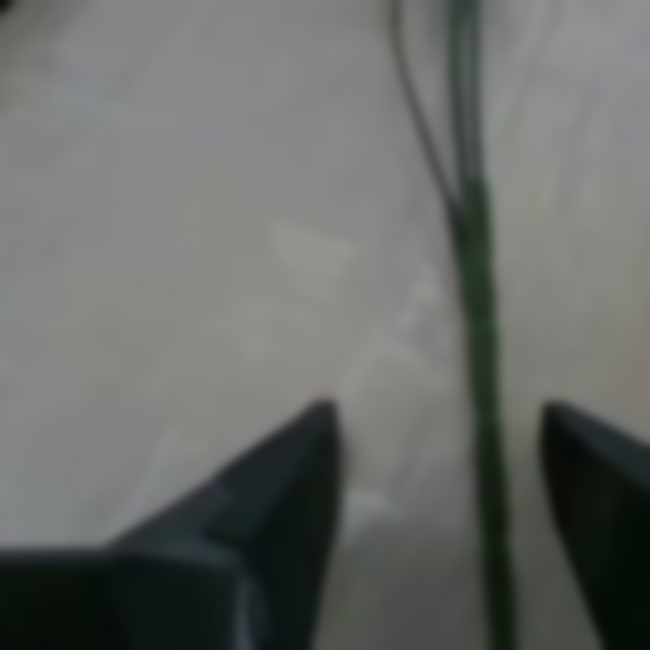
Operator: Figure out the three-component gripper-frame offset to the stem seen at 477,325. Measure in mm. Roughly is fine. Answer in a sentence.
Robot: Move the gripper 9mm right, 14mm up and 20mm forward.
